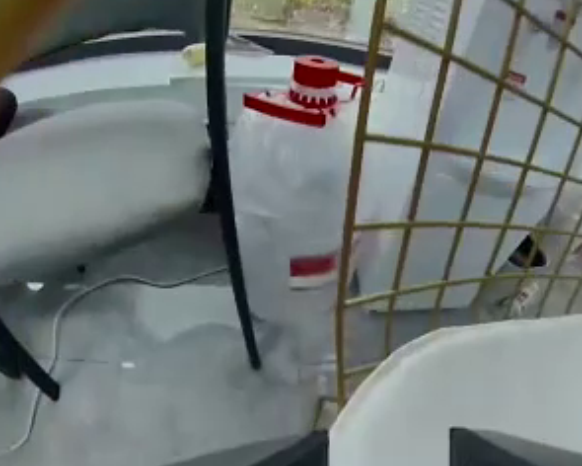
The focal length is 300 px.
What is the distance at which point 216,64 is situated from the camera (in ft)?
0.94

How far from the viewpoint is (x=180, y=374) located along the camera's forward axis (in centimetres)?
50.7

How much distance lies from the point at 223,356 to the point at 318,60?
1.695 ft

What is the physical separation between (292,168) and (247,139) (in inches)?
2.88

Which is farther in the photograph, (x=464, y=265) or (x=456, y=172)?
(x=464, y=265)

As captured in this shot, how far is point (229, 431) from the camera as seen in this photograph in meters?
0.43

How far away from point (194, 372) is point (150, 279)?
0.25 metres

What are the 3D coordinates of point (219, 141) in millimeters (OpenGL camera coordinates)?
(-77, 97, -328)

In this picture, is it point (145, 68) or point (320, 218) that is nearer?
point (320, 218)

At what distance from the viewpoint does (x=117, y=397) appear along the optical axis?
46.8 centimetres

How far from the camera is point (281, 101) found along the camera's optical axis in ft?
1.28

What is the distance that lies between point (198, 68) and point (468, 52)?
647mm

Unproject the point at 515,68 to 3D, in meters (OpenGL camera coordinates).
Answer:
(0.285, 0.244, -0.314)

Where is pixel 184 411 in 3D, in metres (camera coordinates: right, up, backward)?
(-0.194, -0.287, -0.456)

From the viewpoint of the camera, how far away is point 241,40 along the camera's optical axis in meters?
0.86

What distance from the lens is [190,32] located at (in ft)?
2.99

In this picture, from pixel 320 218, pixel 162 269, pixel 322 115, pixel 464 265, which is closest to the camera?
pixel 322 115

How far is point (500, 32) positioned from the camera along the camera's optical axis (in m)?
0.28

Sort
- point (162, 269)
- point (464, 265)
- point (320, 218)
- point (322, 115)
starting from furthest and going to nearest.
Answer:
point (162, 269), point (464, 265), point (320, 218), point (322, 115)

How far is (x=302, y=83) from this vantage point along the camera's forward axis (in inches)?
16.39

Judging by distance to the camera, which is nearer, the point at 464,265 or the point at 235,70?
the point at 464,265

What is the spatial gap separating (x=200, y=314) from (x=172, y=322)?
57mm

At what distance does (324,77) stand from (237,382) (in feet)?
1.66
